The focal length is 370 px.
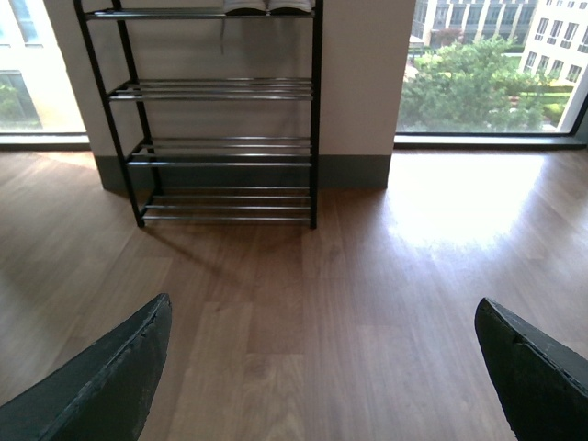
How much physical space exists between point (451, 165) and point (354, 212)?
588 mm

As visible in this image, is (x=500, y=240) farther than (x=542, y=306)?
Yes

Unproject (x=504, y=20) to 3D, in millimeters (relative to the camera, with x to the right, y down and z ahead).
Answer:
(803, -779, 1381)

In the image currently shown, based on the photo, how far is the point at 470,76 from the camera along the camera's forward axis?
1.484 metres

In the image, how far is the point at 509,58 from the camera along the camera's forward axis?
1451mm

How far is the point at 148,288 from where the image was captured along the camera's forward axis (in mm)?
859

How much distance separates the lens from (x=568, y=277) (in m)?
0.883

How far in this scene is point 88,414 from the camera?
6.4cm

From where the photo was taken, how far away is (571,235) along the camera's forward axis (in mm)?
1040

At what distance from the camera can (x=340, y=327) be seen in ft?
2.498

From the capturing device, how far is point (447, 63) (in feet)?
4.791

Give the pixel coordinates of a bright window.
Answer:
(487, 74)

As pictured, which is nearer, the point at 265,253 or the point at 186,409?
the point at 186,409

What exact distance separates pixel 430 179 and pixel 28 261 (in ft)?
4.264

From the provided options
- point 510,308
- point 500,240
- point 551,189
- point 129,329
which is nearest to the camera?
point 129,329

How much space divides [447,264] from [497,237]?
0.222 metres

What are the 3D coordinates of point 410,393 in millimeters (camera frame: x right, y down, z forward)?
(203, 296, 637)

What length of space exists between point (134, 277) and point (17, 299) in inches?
9.94
